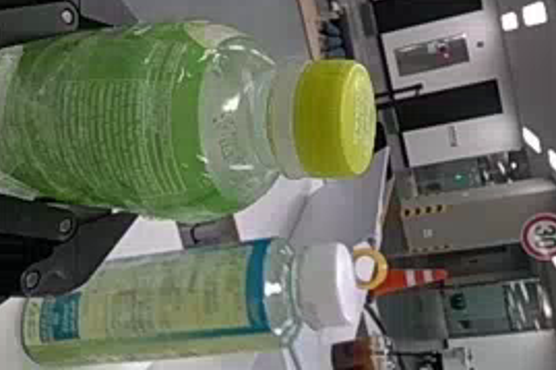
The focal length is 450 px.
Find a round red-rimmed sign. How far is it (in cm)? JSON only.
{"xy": [546, 234], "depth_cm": 428.0}
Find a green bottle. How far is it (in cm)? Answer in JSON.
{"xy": [143, 118], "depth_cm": 11.6}
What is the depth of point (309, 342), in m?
0.914
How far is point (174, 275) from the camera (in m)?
0.226
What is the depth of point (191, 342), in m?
0.218
